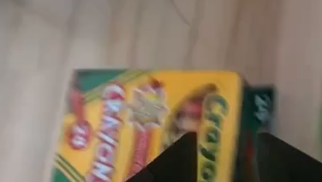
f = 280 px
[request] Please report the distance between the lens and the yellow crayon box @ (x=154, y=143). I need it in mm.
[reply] Looks like 130 mm.
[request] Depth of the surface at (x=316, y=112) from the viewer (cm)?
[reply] The camera is 12.2 cm from the surface at (x=316, y=112).
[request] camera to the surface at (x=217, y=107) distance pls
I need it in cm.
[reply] Maybe 12.0 cm.
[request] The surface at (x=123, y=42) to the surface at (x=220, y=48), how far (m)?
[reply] ~0.068 m
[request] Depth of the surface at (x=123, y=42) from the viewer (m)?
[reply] About 0.189 m.
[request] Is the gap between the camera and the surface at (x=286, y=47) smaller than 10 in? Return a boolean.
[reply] True
